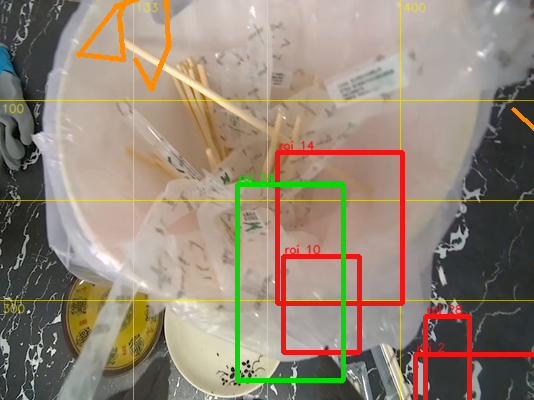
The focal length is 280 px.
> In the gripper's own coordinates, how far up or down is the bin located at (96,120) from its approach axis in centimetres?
Up by 5.9 cm
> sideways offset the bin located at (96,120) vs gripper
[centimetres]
Left by 8.8 cm
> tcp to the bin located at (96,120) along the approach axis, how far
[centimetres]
10.0 cm
